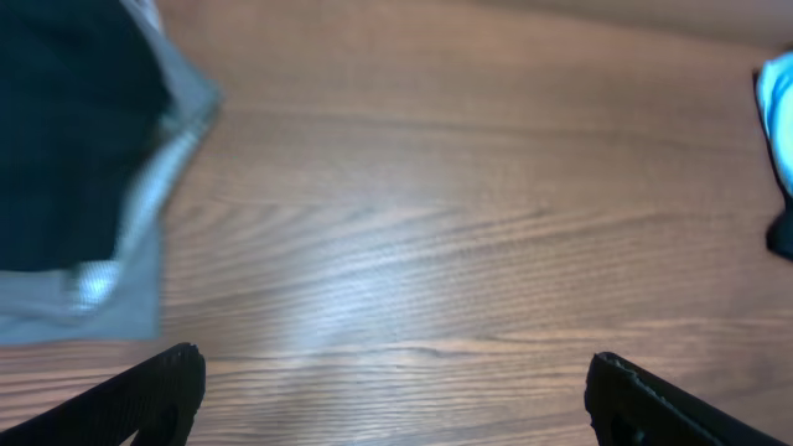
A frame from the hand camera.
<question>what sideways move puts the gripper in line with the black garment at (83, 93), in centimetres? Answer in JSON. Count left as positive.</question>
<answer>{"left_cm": 17.0}</answer>
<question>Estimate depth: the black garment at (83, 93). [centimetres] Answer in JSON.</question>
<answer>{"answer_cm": 21.7}</answer>
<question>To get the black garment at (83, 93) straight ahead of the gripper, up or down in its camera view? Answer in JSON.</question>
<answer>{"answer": "up"}</answer>
